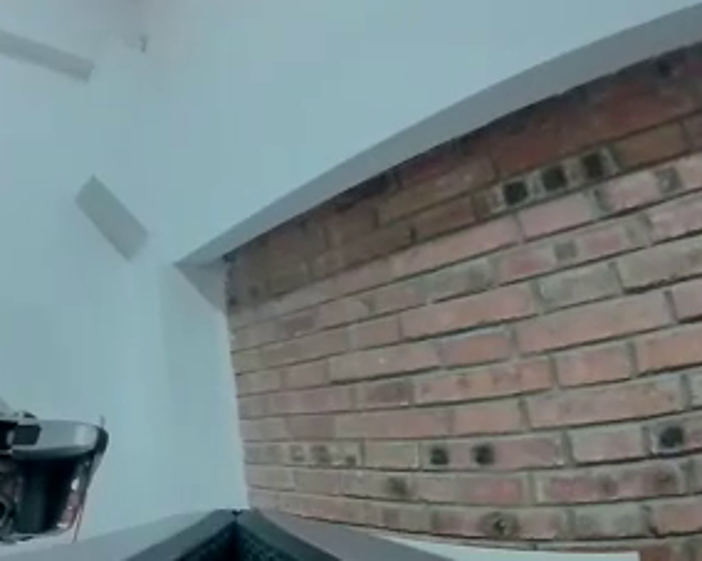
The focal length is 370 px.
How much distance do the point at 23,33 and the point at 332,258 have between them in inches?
50.67

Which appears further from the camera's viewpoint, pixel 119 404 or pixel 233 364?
pixel 233 364

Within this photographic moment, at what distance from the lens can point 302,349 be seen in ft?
2.725

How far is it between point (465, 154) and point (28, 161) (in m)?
1.076

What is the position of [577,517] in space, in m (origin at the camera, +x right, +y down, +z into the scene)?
(0.368, 0.341, 0.491)

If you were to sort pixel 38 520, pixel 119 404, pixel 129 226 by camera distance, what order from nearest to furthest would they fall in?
pixel 38 520
pixel 119 404
pixel 129 226

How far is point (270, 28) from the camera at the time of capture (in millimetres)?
833

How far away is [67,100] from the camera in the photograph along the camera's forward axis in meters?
0.916

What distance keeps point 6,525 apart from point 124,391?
65.8 centimetres

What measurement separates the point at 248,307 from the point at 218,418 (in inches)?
12.11

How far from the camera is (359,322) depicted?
0.766 m

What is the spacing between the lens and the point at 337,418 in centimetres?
75.0

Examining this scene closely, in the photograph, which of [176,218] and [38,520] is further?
[176,218]

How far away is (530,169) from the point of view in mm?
633

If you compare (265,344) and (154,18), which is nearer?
(265,344)

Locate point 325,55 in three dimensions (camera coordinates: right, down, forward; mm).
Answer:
(-34, -458, 723)

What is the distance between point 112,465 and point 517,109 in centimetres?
113.0

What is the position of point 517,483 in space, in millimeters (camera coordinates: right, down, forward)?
(283, 311, 550)

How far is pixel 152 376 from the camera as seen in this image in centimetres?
79.9

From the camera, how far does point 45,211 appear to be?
769 millimetres

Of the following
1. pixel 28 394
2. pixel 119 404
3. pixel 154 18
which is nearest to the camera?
pixel 28 394

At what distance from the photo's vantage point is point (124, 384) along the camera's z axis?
0.785 metres

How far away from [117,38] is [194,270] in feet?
3.420
